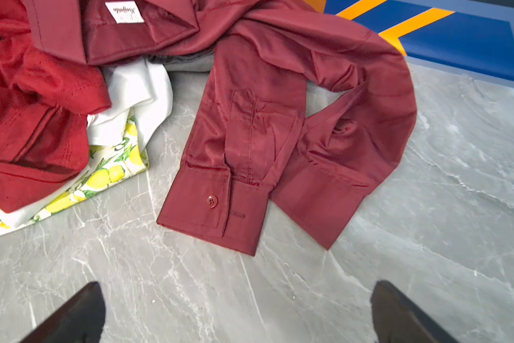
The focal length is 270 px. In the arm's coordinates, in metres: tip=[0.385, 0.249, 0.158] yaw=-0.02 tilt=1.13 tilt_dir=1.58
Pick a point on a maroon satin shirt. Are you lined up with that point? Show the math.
Maroon satin shirt: at (236, 51)
Going straight down, the gripper lands at: (243, 332)
Offset right in the picture ~ -0.002 m
Offset up in the picture ~ 0.245 m
Picture right, in the arm's axes = (cos(yaw), sin(yaw)) = (cos(-0.02), sin(-0.02)) = (1.000, -0.020)
Picture up, in the arm's axes = (-sin(yaw), cos(yaw)) = (0.020, 1.000)
Move = offset right * picture right + offset up * picture up = -0.002 * (1.000, -0.020) + 0.245 * (0.020, 1.000) = (0.003, 0.245) m
New position = tip + move = (0.385, 0.249) + (0.003, 0.245) = (0.388, 0.494) m
Distance to move = sqrt(0.003**2 + 0.245**2) = 0.245 m
Lined up (within 0.02 m)? 0.245 >= 0.02, so no
